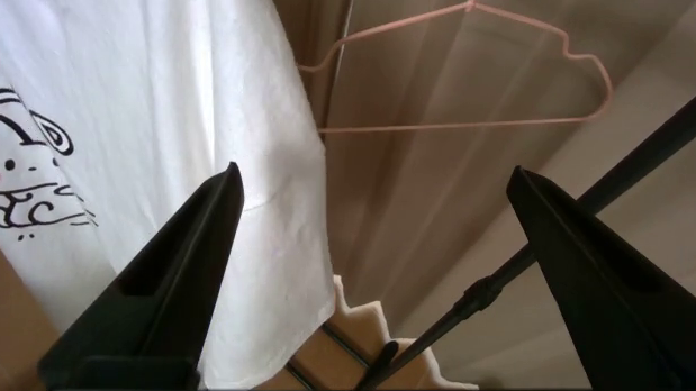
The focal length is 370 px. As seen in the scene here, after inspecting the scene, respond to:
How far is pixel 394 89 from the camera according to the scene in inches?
25.12

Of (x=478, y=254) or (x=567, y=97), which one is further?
(x=478, y=254)

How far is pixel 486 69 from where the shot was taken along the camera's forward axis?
20.07 inches

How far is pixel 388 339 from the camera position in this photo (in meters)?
1.210

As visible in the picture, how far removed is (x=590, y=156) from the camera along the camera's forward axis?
1.553 feet

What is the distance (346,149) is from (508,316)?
506 mm

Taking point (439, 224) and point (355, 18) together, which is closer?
point (355, 18)

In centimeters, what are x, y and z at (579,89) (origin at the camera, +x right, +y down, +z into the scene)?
(28.6, -13.1, 44.2)

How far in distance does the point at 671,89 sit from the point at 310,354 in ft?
3.522

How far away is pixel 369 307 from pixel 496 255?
65.5 cm

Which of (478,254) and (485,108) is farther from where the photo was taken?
(478,254)

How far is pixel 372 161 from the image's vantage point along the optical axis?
79.9cm

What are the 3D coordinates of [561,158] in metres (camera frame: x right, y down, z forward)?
(0.301, -0.052, 0.506)

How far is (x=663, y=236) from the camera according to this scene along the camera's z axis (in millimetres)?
471

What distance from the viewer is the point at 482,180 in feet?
2.059

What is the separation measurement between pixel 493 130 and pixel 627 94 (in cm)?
18.1

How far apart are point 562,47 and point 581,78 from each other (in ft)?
0.144

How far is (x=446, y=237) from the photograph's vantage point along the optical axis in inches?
30.61

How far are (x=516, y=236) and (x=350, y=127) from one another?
39.1 centimetres

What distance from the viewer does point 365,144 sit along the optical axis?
78.0 cm

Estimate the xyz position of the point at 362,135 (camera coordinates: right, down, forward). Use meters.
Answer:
(0.030, -0.126, 0.762)
